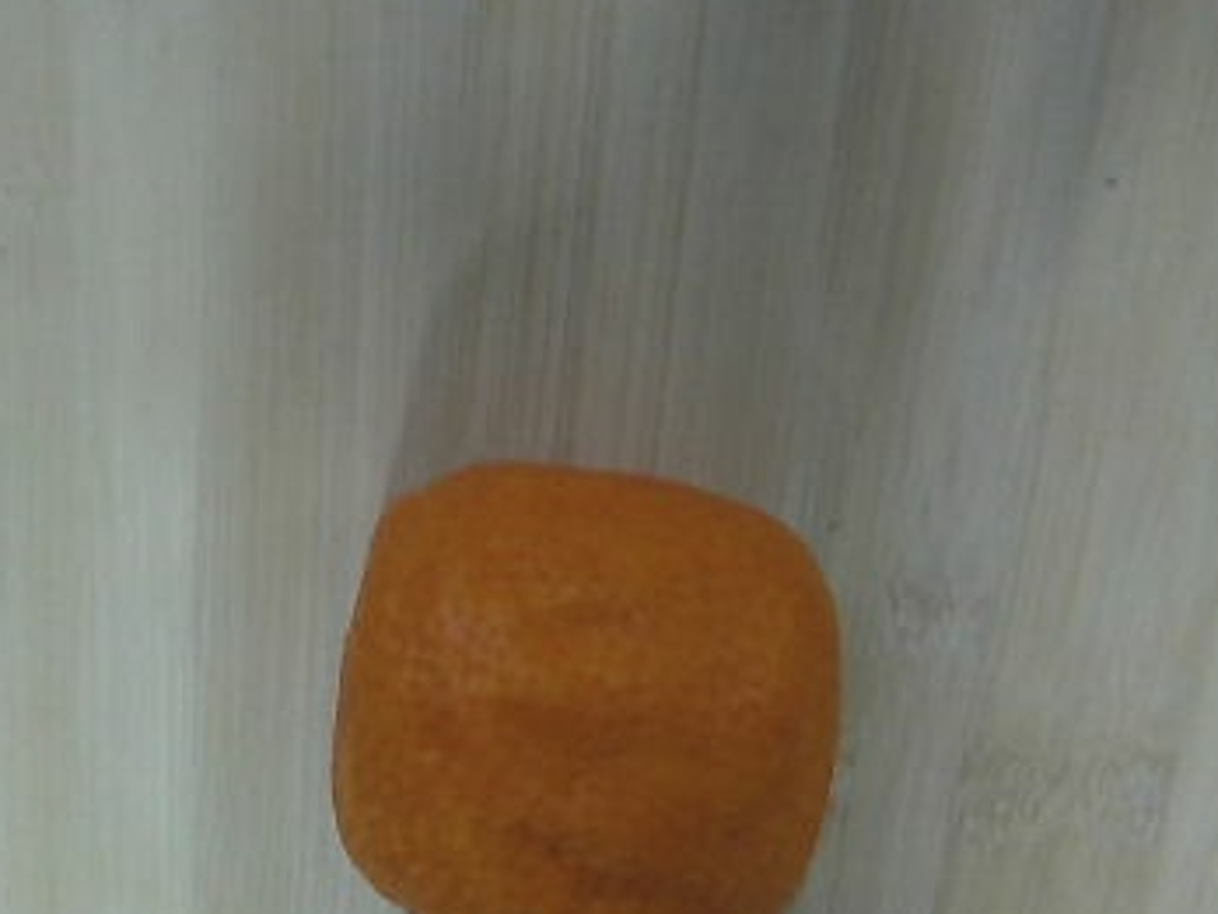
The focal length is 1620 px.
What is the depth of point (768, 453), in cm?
25.4
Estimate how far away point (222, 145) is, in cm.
23.6
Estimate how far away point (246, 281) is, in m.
0.243
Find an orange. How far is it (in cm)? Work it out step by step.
Position in the image: (589, 688)
Edge pixels: (341, 684), (834, 746)
Apparent size = √((834 - 341)² + (746 - 684)²) = 497 px
Physical size ≈ 6.4 cm
Distance = focal length · physical size / apparent size = 1620 · 6.4 / 497 = 20.9 cm
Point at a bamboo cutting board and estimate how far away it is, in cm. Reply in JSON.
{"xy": [915, 176], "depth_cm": 24.1}
